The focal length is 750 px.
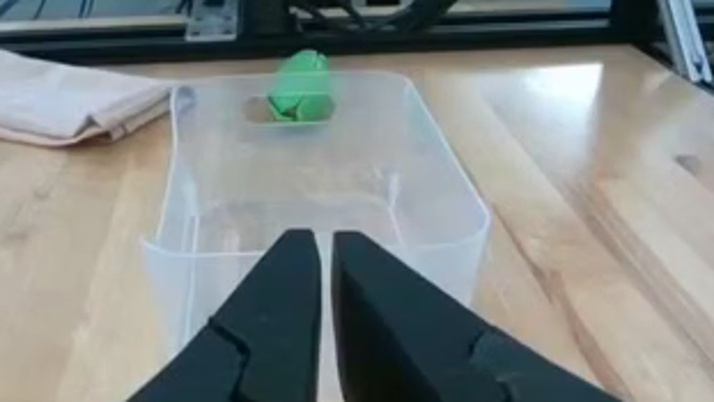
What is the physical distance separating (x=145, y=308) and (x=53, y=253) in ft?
0.27

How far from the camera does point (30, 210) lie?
45.9cm

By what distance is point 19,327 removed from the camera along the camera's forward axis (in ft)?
1.18

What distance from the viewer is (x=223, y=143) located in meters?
0.49

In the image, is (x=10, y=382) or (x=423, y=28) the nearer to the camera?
(x=10, y=382)

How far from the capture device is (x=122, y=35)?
0.75 m

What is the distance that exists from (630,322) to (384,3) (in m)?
0.84

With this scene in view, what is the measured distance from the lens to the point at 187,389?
0.204ft

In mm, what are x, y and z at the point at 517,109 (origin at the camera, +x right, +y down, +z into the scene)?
(127, -75, 615)

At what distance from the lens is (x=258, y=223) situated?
1.486ft

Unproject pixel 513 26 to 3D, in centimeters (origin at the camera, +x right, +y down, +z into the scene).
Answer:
(15.8, -18.1, 77.9)

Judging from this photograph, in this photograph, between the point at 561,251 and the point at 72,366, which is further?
the point at 561,251

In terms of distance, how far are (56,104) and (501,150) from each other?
0.35m

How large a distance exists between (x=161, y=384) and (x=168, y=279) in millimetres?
248

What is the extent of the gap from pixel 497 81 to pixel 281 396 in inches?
25.11

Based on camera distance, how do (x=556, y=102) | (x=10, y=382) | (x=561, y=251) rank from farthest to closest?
1. (x=556, y=102)
2. (x=561, y=251)
3. (x=10, y=382)

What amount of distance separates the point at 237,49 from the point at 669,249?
43.9 cm

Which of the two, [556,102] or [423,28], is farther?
[423,28]

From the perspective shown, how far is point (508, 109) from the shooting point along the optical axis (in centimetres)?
61.5

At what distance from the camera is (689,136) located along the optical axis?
0.57m

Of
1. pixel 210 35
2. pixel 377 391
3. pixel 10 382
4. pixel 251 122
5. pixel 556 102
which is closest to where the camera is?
pixel 377 391

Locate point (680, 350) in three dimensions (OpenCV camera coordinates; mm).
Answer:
(145, 66, 363)

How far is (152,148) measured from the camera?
1.777 feet
